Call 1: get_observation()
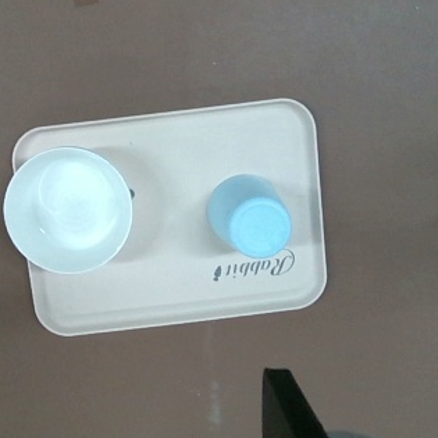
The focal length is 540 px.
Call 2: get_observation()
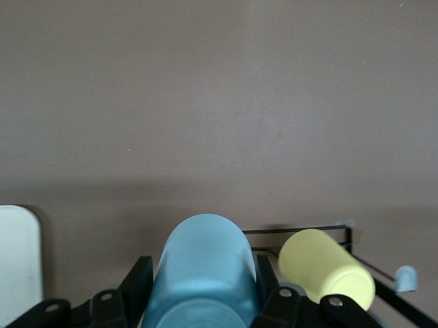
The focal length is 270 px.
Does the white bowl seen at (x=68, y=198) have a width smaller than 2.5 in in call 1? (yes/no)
no
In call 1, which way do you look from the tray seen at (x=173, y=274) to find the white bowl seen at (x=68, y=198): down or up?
up
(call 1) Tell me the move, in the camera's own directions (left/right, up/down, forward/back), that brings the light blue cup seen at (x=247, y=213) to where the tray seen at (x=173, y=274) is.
2.3 in left; 2.8 in down; 3.9 in forward
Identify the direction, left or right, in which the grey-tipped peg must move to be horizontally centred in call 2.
left
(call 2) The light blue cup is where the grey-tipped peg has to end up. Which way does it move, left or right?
left
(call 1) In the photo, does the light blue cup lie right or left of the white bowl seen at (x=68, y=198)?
right
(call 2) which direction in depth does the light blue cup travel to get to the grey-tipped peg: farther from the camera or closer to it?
farther
